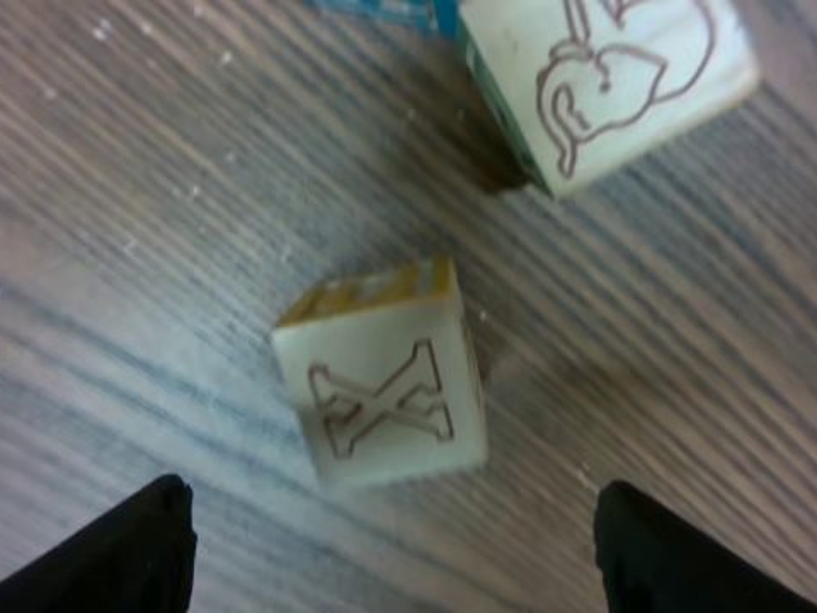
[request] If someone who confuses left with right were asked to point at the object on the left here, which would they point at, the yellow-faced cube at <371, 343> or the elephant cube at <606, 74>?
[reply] The elephant cube.
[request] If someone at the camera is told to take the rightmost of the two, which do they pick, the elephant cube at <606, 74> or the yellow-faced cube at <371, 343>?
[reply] The elephant cube.
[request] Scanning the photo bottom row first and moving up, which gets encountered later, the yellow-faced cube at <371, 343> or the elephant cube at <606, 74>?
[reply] The elephant cube.
